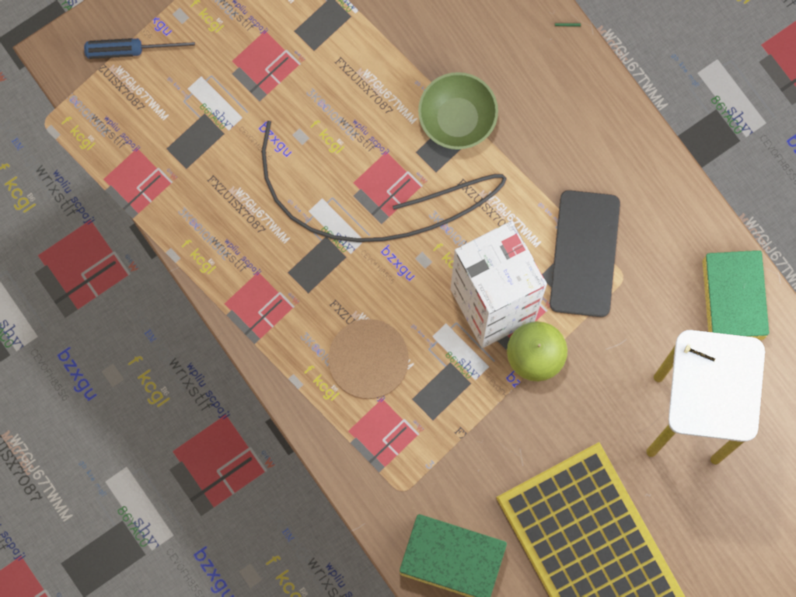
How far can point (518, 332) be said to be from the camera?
7.876ft

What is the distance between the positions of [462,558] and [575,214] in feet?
1.356

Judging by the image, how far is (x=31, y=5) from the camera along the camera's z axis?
3.473 meters

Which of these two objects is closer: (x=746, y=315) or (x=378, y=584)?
(x=746, y=315)

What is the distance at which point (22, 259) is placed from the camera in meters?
3.392

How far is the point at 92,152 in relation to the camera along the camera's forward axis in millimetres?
2491

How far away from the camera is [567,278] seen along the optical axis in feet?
8.045

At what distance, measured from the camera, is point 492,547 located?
2363 mm

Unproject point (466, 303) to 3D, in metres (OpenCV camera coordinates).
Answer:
(0.075, 0.006, 2.377)

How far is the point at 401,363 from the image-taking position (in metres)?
2.438

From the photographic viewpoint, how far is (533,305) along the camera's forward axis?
7.677ft

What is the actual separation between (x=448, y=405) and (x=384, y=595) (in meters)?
0.921

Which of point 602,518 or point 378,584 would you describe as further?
point 378,584

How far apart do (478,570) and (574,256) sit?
0.373 m

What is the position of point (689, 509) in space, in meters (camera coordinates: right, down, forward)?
(0.322, 0.234, 2.411)

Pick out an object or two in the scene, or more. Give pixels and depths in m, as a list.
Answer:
- sponge [452, 557]: 2.361 m

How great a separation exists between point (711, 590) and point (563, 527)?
0.177 m

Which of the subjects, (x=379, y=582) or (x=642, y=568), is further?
(x=379, y=582)
